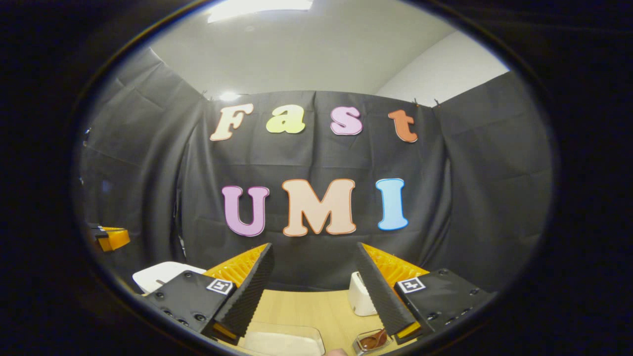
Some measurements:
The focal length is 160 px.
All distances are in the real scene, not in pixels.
<question>Checking: how far is the spot at pixel column 300, row 200 from the spot at pixel column 433, row 186? Tell me briefly.</question>
<answer>Roughly 79.3 cm in a straight line.</answer>
<question>What's the distance to the spot at pixel column 433, row 186 from the camera position? Tell me briefly.</question>
<answer>Depth: 78.1 cm.</answer>
<question>What depth would a depth sensor at the camera report for the spot at pixel column 290, row 134? Answer in a sentence.</question>
<answer>The spot at pixel column 290, row 134 sits about 82.6 cm away.</answer>
<question>What distance separates the spot at pixel column 285, row 198 from the spot at pixel column 290, row 134? Tell me briefly.</question>
<answer>About 38.8 cm.</answer>
<question>Between the spot at pixel column 183, row 209 and the spot at pixel column 229, row 184, how far is it? Answer in a sentence.</question>
<answer>It's about 36.8 cm.</answer>
<question>What distance is the spot at pixel column 252, row 152 from the camera at? Tell me briefly.</question>
<answer>About 77.4 cm from the camera.</answer>
<question>What's the range from the camera to the spot at pixel column 183, row 209? Answer in a sentence.</question>
<answer>The camera is 65.8 cm from the spot at pixel column 183, row 209.</answer>
